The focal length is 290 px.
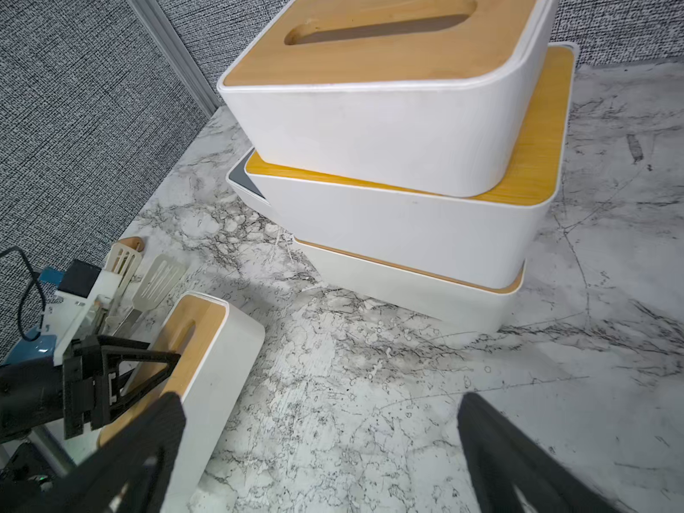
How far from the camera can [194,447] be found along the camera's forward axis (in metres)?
0.290

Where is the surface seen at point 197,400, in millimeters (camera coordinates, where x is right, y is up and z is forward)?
(-149, -137, 287)

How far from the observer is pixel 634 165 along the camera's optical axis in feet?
1.140

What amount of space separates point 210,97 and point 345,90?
81.9cm

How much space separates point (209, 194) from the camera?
583 mm

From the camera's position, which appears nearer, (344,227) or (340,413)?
(344,227)

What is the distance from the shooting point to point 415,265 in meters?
0.243

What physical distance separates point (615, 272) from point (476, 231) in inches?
8.86

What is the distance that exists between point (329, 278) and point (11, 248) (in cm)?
60.5

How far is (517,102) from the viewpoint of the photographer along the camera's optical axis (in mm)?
127

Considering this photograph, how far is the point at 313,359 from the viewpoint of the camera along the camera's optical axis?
1.119 ft

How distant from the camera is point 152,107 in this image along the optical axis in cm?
67.4

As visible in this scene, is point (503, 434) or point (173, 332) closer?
point (503, 434)

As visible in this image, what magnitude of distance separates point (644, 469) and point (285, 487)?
11.39 inches

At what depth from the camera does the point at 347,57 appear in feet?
0.486

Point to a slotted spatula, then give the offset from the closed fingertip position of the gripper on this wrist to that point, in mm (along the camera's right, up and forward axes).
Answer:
[157,280], offset (-316, 9, 383)

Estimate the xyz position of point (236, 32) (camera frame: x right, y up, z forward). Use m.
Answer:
(-0.236, 0.466, 0.612)
